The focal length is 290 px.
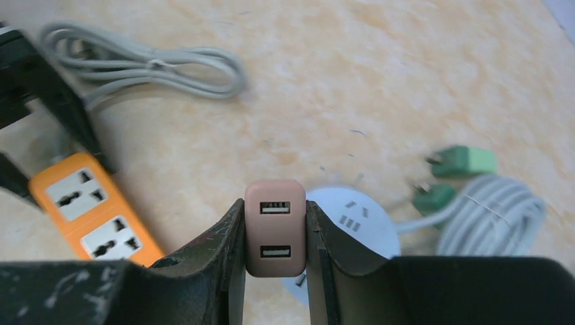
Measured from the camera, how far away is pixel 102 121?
0.284 m

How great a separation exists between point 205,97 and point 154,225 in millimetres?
136

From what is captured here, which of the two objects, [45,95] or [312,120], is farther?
[312,120]

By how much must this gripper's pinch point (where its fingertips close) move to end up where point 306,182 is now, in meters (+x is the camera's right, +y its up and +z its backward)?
(0.023, 0.002, -0.152)

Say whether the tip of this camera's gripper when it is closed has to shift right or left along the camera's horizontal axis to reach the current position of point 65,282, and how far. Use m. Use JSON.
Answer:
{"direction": "left", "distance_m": 0.020}

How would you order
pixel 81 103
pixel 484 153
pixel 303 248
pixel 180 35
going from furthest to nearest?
pixel 180 35, pixel 484 153, pixel 81 103, pixel 303 248

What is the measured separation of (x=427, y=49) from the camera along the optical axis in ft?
1.169

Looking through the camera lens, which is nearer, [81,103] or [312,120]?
[81,103]

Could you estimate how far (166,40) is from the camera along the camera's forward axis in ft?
1.017

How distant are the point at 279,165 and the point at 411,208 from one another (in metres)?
0.149

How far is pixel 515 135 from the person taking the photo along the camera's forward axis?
0.349 m

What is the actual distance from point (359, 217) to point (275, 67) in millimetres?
185

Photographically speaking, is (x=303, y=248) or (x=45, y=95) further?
(x=45, y=95)

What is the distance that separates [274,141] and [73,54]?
205mm

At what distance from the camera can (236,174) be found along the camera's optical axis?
293mm

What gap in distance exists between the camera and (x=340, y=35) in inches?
13.46

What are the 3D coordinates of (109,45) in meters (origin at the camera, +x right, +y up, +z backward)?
(-0.164, 0.109, -0.267)

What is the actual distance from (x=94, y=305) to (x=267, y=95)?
0.297 meters

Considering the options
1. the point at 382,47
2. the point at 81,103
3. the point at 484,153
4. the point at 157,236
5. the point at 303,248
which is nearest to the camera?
the point at 303,248

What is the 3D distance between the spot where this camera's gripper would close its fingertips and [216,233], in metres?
0.057

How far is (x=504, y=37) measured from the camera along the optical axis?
37.8cm

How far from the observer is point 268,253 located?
121mm

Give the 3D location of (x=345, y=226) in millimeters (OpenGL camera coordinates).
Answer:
(48, -52, -247)

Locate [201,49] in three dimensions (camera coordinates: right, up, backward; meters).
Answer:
(-0.080, 0.107, -0.270)

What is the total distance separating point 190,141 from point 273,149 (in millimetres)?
83

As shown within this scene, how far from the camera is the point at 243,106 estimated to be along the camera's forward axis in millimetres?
308

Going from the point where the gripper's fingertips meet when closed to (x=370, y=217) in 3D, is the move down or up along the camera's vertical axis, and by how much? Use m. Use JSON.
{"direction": "down", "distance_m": 0.024}
